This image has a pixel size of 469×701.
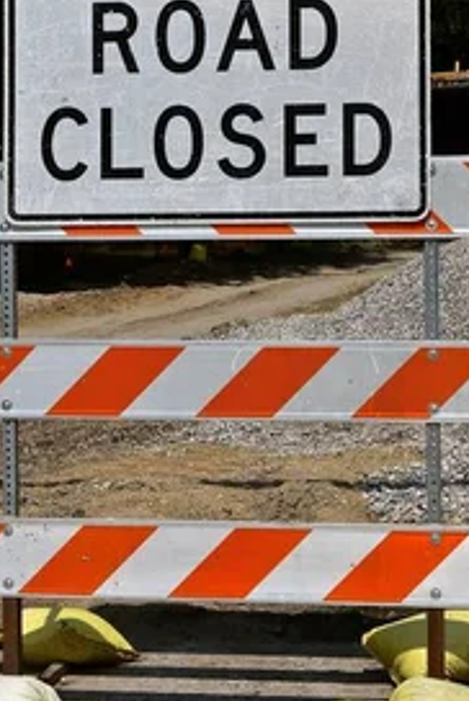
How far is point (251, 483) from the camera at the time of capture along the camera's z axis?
850cm

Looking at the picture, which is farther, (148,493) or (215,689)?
(148,493)

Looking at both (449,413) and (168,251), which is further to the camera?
(168,251)

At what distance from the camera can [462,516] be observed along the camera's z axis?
7.45 metres

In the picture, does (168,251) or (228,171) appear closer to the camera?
(228,171)

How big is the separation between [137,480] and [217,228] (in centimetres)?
380

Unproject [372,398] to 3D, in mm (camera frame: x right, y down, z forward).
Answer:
(450, 154, 4967)

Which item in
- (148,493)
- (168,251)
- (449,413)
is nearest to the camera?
(449,413)

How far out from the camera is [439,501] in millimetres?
5084

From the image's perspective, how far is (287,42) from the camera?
503 centimetres

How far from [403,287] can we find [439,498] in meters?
15.0

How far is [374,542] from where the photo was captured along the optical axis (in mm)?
4974

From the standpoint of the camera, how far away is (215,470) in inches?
355

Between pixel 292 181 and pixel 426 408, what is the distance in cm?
87

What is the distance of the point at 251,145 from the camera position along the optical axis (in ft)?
16.6

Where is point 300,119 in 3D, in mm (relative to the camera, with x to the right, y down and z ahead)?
(220, -773, 5047)

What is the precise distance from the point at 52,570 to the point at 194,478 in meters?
3.58

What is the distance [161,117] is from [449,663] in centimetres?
210

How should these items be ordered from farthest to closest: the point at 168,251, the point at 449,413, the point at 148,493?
the point at 168,251
the point at 148,493
the point at 449,413

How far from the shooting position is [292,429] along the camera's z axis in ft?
35.1

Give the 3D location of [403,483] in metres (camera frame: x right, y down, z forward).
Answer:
(0.92, 0.72, 8.38)

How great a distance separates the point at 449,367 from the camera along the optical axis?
4952mm

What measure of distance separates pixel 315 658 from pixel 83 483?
3.21 meters
